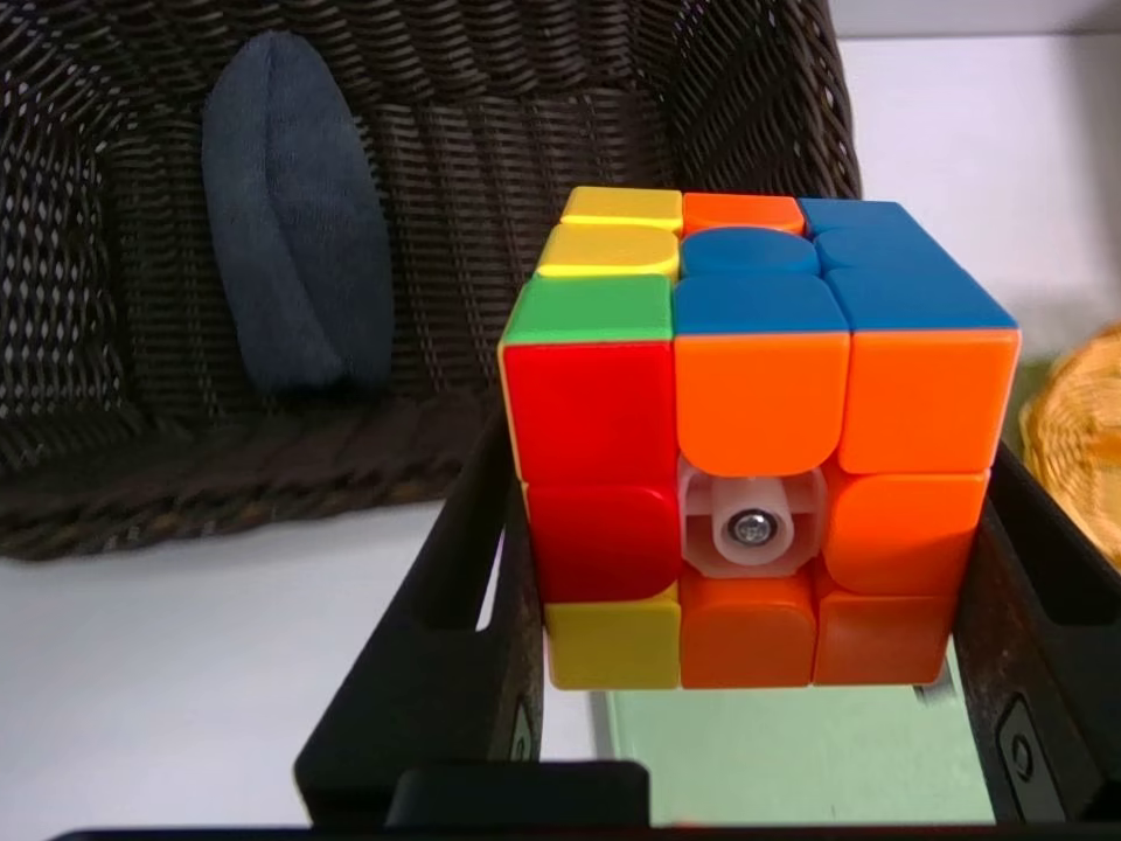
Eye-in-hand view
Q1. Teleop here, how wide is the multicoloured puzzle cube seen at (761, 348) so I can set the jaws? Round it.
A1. Maybe 6 cm.

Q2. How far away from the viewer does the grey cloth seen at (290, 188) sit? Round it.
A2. I'd estimate 25 cm.

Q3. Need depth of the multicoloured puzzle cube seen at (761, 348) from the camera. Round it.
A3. The multicoloured puzzle cube seen at (761, 348) sits about 9 cm away.

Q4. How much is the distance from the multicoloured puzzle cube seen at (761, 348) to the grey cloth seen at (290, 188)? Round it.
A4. My estimate is 23 cm.

